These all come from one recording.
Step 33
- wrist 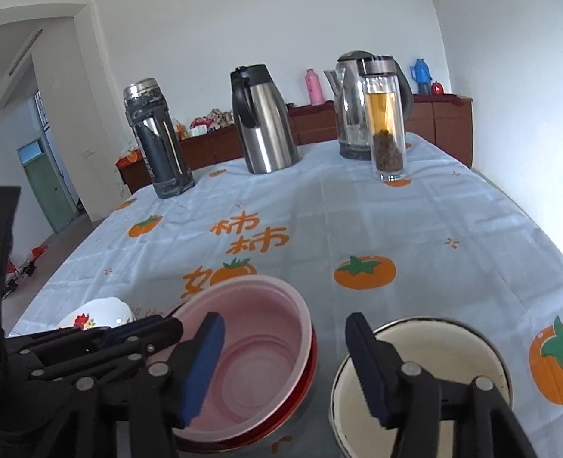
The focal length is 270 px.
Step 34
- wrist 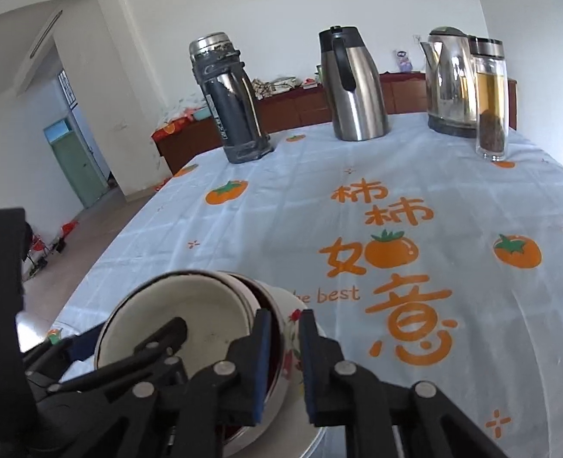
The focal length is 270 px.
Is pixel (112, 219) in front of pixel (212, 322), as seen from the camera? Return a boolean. False
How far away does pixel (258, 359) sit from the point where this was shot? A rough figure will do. 0.08m.
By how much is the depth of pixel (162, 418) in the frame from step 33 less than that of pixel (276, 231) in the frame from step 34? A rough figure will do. 0.29m.
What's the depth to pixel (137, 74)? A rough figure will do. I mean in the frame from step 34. 2.48m.
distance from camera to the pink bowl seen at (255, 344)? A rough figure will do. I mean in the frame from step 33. 0.18m.
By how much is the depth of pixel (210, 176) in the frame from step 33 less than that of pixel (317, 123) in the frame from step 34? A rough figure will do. 1.43m.
